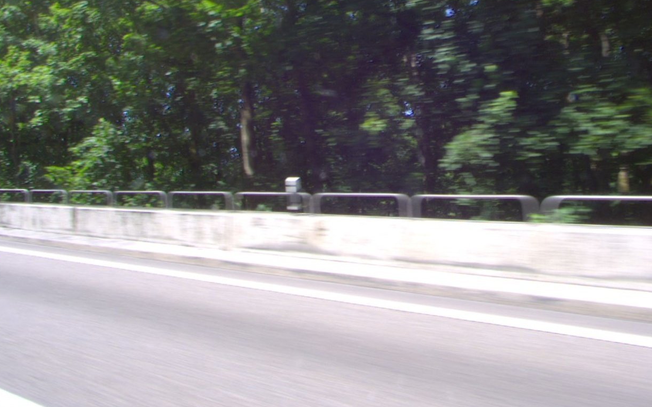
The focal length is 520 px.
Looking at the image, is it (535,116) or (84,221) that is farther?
(84,221)

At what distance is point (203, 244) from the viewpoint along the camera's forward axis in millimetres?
11004

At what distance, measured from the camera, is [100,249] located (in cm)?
1197

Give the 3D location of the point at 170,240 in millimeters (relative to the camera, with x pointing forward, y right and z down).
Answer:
(11654, -3301, 739)

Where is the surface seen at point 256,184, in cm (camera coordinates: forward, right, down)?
(2001, -258, -68)

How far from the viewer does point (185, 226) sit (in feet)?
37.3

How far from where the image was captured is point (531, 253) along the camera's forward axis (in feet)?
22.5

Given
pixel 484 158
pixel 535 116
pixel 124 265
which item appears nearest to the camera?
pixel 124 265

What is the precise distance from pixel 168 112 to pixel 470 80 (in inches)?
531

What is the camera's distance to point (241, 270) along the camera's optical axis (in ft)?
30.4

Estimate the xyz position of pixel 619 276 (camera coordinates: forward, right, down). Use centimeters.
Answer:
(618, 363, 87)

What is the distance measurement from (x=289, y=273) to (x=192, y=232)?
3.45m

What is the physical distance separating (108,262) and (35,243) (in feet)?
14.8

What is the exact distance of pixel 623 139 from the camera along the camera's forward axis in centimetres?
982

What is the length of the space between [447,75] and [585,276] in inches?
271

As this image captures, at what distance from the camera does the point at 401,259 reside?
26.6 ft

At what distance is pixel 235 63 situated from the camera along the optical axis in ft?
57.0

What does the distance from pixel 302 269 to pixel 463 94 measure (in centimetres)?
604

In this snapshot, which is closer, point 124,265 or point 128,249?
point 124,265

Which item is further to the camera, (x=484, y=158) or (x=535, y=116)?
(x=484, y=158)

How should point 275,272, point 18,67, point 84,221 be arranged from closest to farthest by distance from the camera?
point 275,272 → point 84,221 → point 18,67

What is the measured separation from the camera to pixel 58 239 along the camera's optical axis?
13.2m

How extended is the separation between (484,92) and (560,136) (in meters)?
2.28
